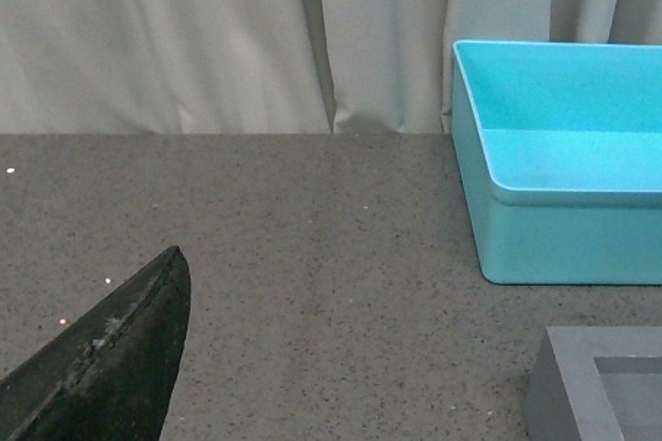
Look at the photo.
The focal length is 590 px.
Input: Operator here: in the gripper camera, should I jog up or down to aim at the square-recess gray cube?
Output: down
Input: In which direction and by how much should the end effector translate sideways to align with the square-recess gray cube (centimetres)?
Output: 11.9 right
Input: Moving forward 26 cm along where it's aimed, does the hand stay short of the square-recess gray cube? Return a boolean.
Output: False
